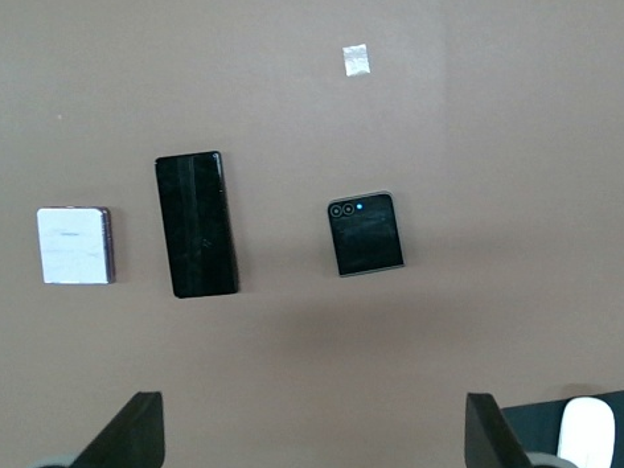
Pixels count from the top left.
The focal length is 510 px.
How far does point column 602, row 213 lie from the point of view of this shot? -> 52.6 cm
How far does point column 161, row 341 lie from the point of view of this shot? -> 61.0 cm
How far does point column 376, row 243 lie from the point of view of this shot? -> 55.5 cm
